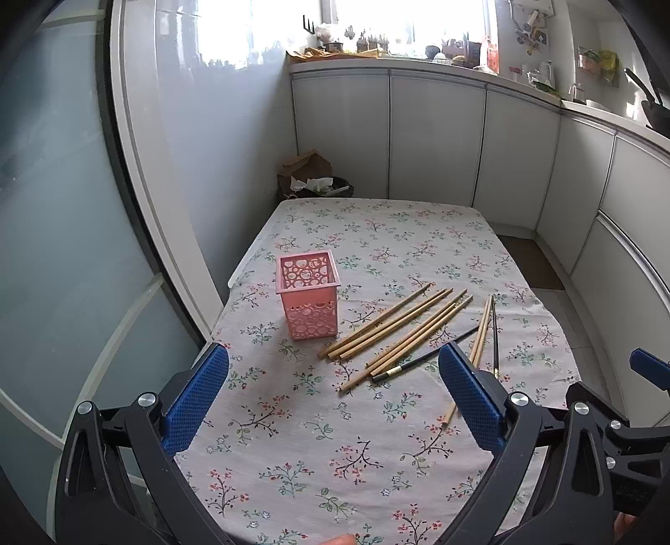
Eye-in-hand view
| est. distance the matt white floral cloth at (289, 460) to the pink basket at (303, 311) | 188 mm |
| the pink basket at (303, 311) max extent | 120 mm |
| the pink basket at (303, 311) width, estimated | 67 mm |
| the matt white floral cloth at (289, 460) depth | 228 mm |
